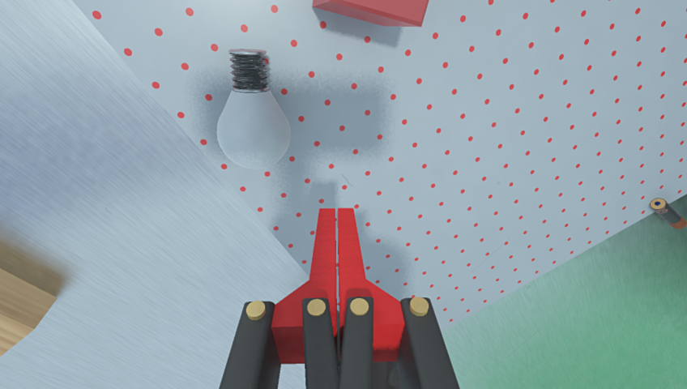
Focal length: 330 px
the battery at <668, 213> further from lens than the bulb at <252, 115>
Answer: Yes.
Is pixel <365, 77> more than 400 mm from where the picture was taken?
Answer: No.
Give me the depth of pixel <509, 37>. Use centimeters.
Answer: Approx. 18.7 cm.
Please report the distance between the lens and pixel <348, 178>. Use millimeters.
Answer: Approx. 206 mm.
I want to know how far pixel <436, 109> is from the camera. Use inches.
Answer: Approx. 7.8 in.
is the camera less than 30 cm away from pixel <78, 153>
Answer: Yes.
